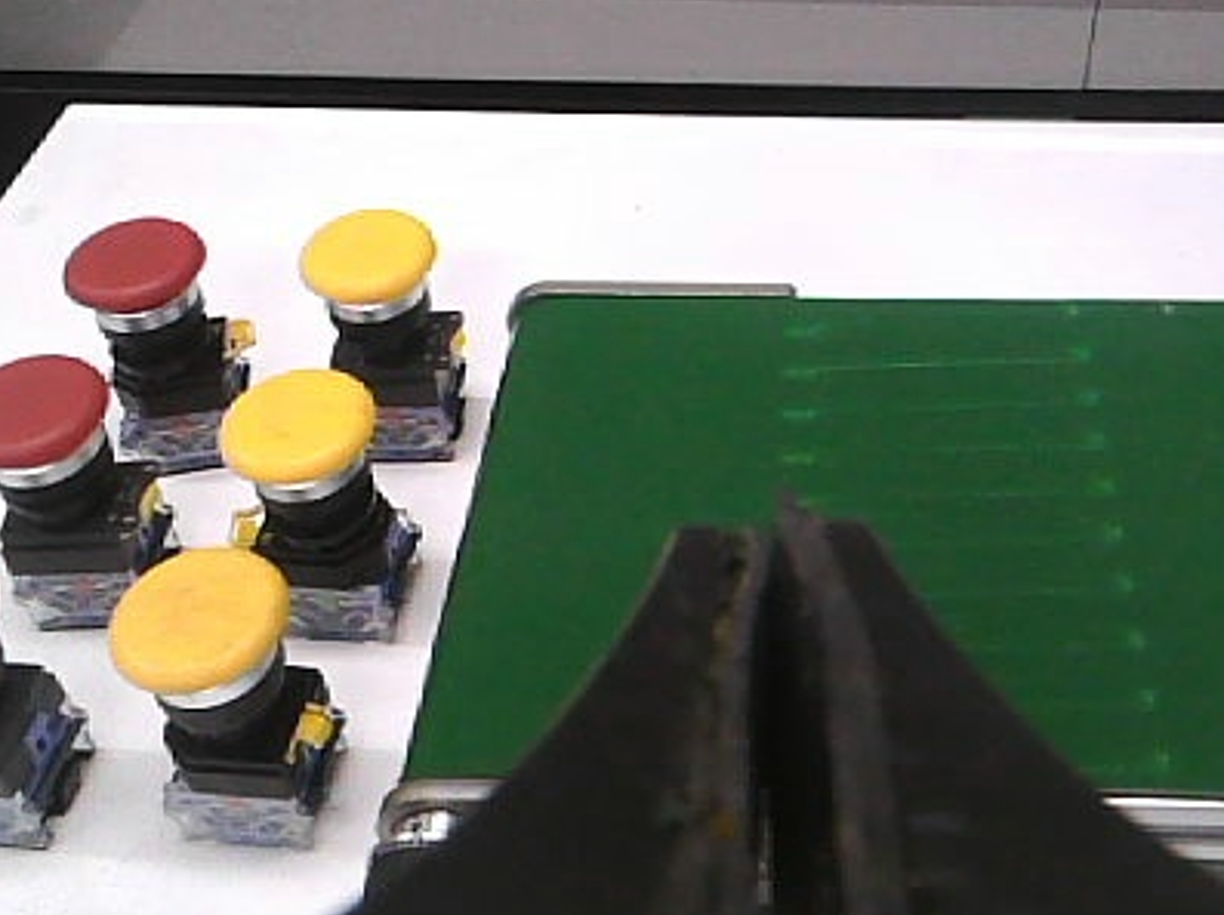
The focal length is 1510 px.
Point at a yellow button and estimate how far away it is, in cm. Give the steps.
Pixel: (198, 620)
Edges: (112, 622), (285, 622)
Apparent span = 285 − 112 = 173 px
Actual span ≈ 3.7 cm
Depth = focal length × actual span ÷ apparent span = 1510 × 3.7 ÷ 173 = 32.3 cm
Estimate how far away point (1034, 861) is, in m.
0.070
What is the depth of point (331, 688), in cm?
40.9
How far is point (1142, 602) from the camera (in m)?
0.338
